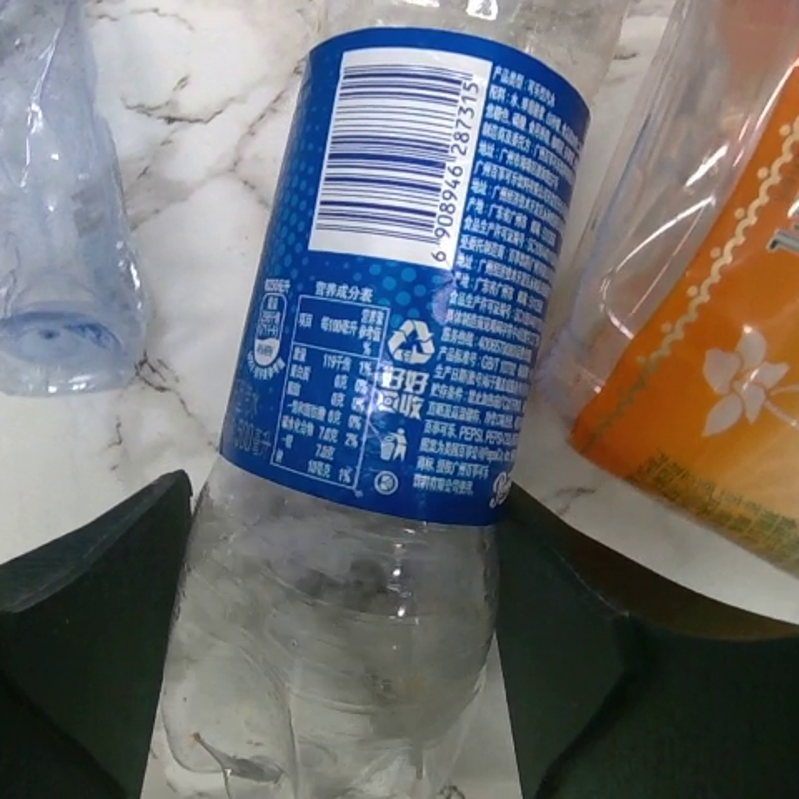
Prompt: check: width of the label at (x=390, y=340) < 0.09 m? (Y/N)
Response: Y.

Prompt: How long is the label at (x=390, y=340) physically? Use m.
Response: It's 0.079 m long.

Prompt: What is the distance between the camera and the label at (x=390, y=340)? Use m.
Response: The label at (x=390, y=340) sits about 0.107 m away.

